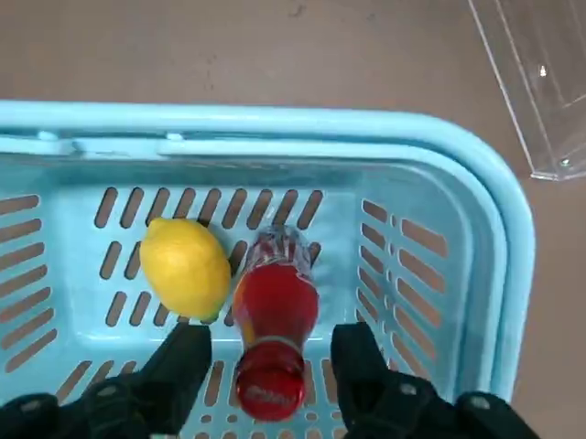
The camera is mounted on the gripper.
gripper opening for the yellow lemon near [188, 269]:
2.9 inches
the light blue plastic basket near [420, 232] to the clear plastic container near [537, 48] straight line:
8.7 inches
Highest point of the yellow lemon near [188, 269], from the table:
2.3 inches
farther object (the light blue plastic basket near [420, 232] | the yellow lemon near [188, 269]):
the yellow lemon
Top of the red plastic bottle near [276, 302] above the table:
7.4 inches
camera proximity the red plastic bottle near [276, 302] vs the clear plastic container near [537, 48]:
the red plastic bottle
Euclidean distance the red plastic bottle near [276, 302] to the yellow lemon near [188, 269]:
3.9 inches
